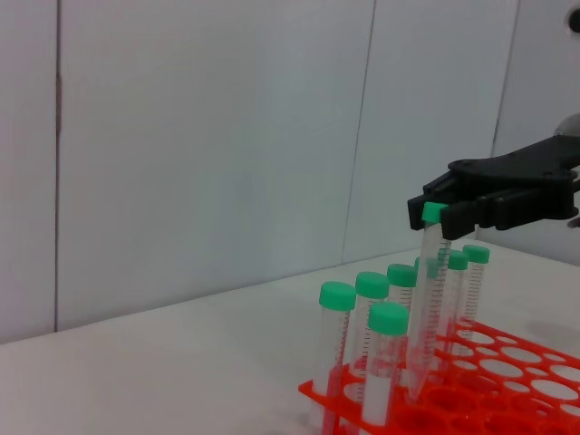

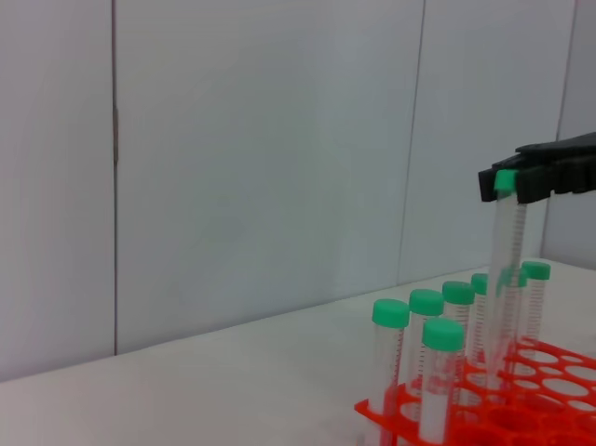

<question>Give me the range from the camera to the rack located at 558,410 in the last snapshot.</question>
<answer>Approximately 35.4 centimeters</answer>
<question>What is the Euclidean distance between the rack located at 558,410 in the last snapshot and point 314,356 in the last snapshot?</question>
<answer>Approximately 23.1 centimeters</answer>
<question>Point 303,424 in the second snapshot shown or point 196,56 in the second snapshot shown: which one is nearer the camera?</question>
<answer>Point 303,424 in the second snapshot shown</answer>
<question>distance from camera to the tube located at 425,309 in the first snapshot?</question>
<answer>Approximately 33.2 centimeters</answer>
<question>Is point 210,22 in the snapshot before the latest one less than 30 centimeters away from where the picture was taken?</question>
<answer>No</answer>
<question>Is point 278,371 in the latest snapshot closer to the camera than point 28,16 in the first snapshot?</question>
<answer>No</answer>
